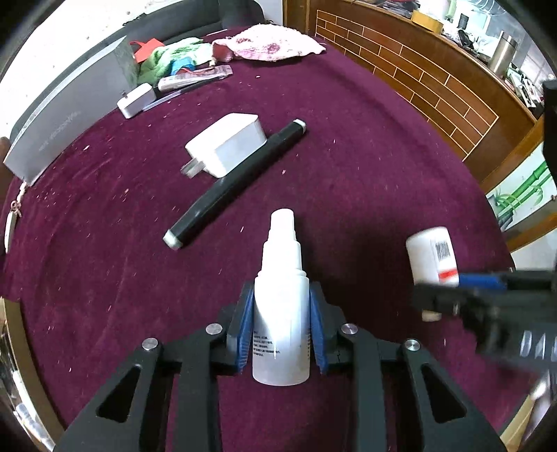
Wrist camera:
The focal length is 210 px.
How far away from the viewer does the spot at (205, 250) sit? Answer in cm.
14.0cm
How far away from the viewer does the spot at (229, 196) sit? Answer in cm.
14.7cm
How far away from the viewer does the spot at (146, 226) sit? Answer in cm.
14.6cm
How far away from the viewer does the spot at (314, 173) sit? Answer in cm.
16.1cm
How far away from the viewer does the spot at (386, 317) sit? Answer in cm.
12.2cm
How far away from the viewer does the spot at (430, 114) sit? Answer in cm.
52.2cm
